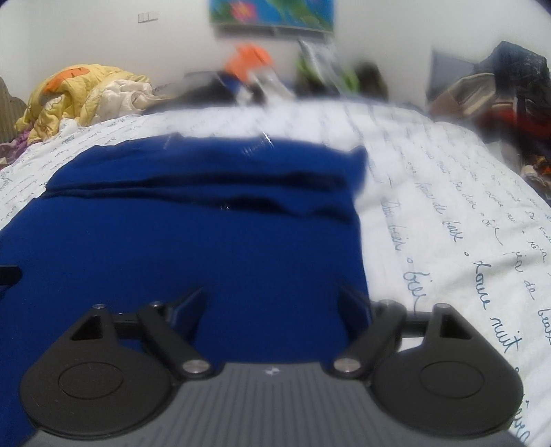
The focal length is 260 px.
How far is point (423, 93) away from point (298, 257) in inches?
97.05

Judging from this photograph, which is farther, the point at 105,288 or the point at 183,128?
the point at 183,128

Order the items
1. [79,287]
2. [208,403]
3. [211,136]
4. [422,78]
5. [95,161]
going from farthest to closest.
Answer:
[422,78] > [211,136] > [95,161] > [79,287] > [208,403]

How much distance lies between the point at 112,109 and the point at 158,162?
2.070ft

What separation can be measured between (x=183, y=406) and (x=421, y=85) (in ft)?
8.553

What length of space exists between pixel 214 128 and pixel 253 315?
418 millimetres

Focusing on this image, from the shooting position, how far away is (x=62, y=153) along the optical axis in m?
0.432

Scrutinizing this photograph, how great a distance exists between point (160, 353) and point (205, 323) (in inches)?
2.94

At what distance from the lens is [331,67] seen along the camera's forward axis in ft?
6.586

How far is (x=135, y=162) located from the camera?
12.30 inches

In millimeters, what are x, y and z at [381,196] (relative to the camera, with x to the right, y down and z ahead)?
(116, -37, 256)

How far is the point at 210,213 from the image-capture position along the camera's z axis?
217 mm

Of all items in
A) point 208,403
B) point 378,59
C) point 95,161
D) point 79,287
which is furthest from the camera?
point 378,59

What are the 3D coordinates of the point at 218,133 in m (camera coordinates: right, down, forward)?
(-0.097, -0.176, 0.431)

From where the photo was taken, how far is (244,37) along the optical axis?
178.1 centimetres

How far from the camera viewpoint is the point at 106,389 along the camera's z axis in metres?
0.040

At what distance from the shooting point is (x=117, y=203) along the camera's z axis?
23.3 cm

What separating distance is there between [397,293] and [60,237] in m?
0.296

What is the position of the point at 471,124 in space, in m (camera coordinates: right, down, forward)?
(1.093, -0.587, 1.001)

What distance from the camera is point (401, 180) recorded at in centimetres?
28.9

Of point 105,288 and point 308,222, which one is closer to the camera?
point 105,288

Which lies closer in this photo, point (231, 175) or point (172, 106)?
point (231, 175)

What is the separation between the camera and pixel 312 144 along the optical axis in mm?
360
